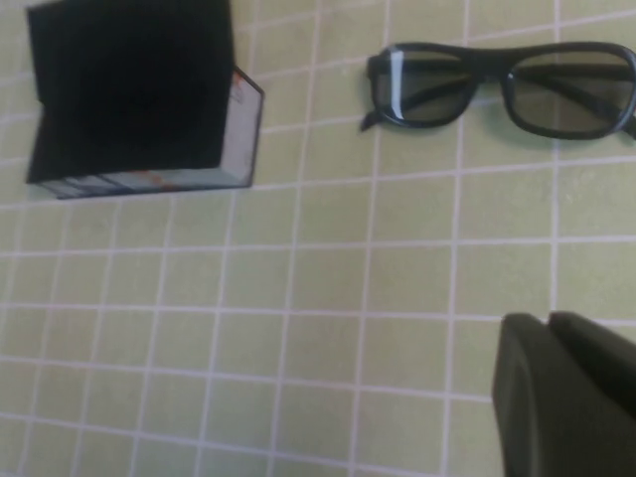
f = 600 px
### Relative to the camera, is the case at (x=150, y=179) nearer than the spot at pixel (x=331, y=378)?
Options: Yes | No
No

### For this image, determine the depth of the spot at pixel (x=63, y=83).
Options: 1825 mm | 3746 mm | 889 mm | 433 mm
433 mm

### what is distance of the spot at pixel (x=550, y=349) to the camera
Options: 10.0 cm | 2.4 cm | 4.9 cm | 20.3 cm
10.0 cm

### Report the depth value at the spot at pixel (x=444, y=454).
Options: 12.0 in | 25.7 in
12.0 in

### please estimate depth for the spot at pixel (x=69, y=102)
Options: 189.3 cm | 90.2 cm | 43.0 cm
43.0 cm

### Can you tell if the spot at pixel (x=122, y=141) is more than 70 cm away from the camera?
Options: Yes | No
No

